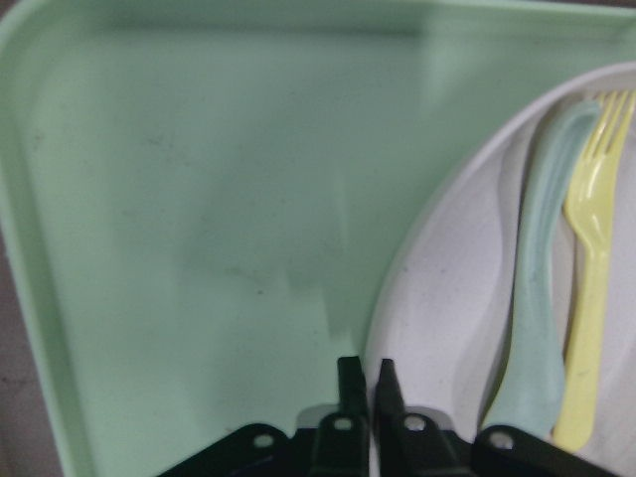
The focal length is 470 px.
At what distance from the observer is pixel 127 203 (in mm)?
151

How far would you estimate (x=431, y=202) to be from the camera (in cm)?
17.6

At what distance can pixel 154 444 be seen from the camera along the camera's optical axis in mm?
172

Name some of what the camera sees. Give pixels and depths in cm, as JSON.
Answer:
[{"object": "fork", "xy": [592, 247], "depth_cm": 19.9}, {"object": "plate", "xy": [446, 298], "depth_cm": 18.2}]

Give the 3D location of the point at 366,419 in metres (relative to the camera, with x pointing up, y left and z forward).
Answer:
(-0.044, -0.010, 0.112)

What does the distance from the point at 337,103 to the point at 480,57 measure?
0.219 feet

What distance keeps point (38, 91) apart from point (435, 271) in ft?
0.471

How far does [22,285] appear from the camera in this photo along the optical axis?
14.4 centimetres

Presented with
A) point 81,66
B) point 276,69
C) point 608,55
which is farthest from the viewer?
point 608,55

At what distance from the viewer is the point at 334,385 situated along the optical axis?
7.84 inches

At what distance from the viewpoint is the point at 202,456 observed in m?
0.097

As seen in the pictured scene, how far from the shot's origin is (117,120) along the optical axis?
0.144 metres

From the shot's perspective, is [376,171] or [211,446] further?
[376,171]

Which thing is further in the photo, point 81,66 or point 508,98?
point 508,98

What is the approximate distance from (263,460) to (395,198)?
12.0 cm

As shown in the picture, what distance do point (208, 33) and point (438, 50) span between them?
8.9cm

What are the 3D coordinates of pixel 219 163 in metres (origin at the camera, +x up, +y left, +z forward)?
(0.026, 0.037, 0.159)

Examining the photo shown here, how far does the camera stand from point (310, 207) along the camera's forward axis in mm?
177
